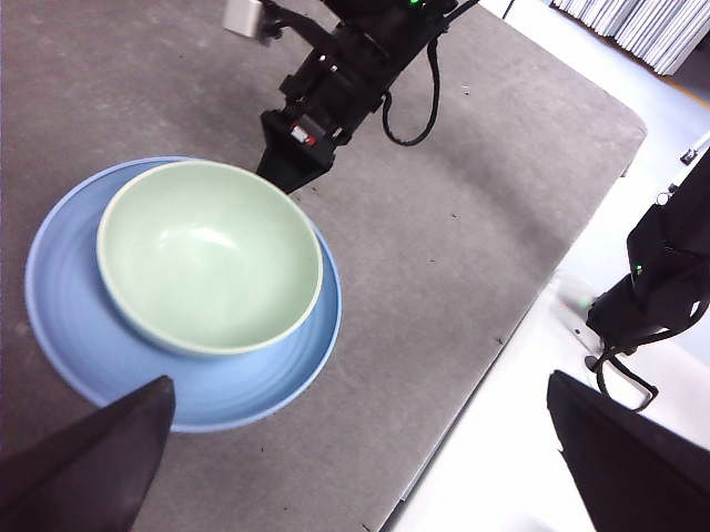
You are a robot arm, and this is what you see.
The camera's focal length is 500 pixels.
Is the bowl @ [205, 251] sitting left or right of the fingertips? Answer: Should be left.
Estimate the distance from the fingertips to the plate @ [68, 321]. Answer: Approximately 26.2 centimeters.
find the forward offset of the bowl @ [205, 251] from the fingertips along the gripper's axis Answer: 24.8 centimeters more.
